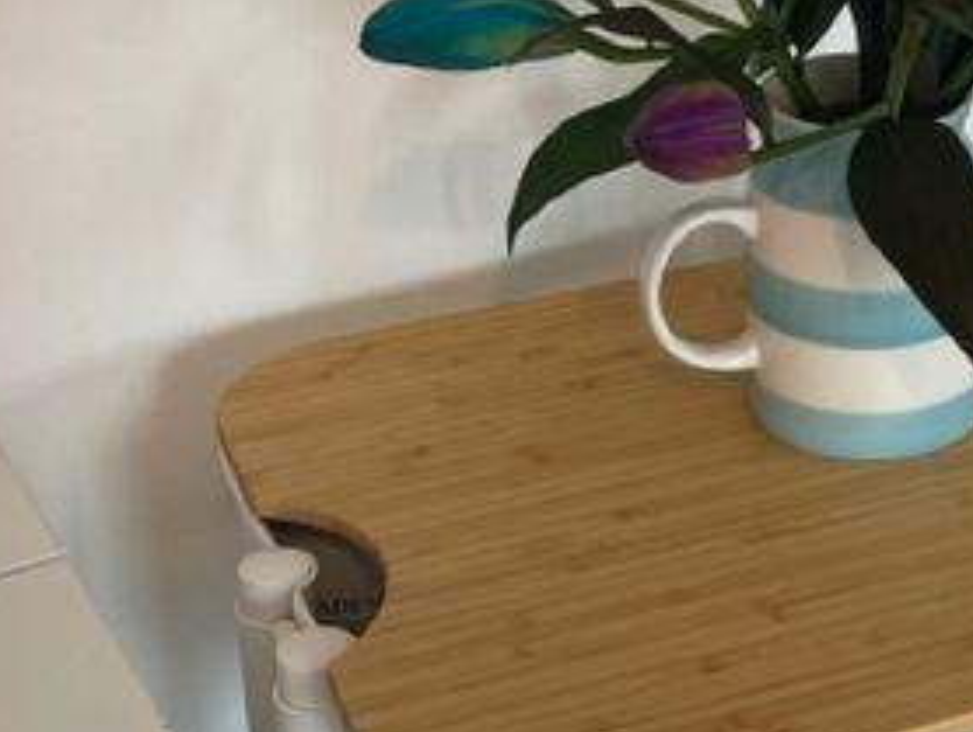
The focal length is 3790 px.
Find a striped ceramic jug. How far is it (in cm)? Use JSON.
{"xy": [824, 323], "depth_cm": 124.3}
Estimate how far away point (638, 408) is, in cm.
130.0
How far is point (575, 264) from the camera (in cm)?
142.5
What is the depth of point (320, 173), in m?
1.353
